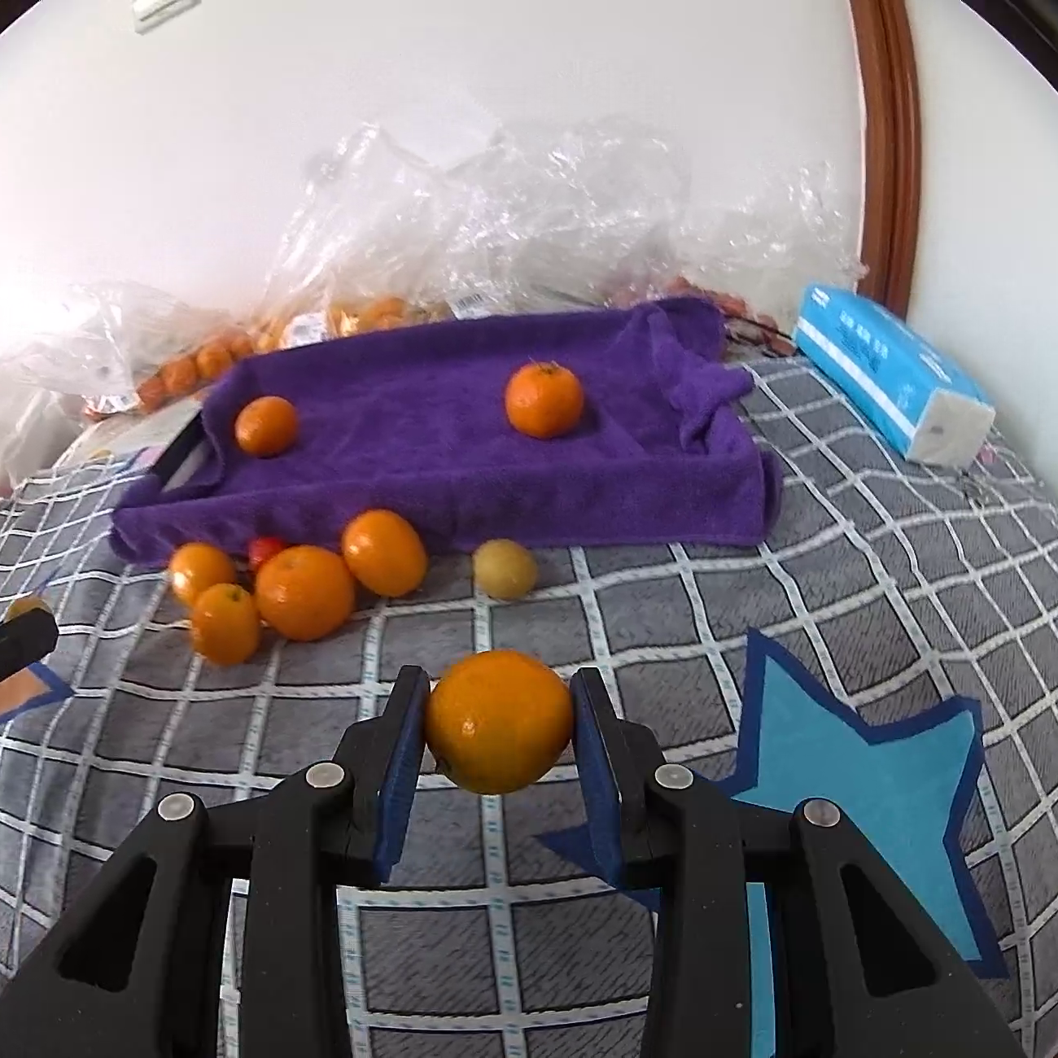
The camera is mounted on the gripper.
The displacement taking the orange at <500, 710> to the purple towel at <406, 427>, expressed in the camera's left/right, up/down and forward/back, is 5.7 cm to the left, 10.9 cm up and 19.5 cm forward.
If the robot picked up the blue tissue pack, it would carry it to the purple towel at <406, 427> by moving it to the left in the frame.
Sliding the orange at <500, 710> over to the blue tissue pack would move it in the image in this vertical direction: up.
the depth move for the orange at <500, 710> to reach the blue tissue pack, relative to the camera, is farther
